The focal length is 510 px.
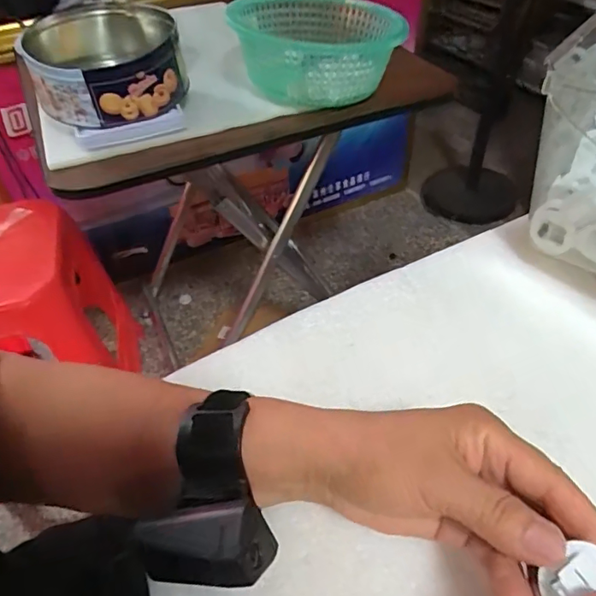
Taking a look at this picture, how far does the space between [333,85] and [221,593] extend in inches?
23.62

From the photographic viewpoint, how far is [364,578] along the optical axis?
0.266 metres

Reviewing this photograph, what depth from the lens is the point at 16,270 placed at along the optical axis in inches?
37.75

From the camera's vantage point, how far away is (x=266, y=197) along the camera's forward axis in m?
1.541

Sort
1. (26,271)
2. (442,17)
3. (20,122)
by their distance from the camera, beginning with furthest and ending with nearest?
(442,17) > (20,122) > (26,271)

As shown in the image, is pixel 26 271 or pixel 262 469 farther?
pixel 26 271

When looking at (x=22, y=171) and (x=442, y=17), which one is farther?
(x=442, y=17)

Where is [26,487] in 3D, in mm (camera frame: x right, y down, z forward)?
(-160, 111, 300)

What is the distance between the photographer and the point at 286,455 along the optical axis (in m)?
0.263

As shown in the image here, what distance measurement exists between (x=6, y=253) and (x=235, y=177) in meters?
0.634

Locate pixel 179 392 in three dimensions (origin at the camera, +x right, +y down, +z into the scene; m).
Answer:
(-0.069, 0.055, 0.298)

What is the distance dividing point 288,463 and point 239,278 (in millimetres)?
1289

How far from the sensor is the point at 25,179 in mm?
1165

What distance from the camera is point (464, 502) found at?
219 mm

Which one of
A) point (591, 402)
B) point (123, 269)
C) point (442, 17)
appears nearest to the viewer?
point (591, 402)

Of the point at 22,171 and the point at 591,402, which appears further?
the point at 22,171

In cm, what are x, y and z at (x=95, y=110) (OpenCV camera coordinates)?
(-24.3, -22.5, 61.7)

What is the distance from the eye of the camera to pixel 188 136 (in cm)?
66.6

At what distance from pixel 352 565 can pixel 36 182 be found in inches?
46.15

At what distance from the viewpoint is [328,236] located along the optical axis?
167.1 cm

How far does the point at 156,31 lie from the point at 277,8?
0.185 meters

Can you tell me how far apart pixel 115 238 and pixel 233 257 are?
33.7cm

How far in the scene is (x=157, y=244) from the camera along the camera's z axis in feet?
4.768
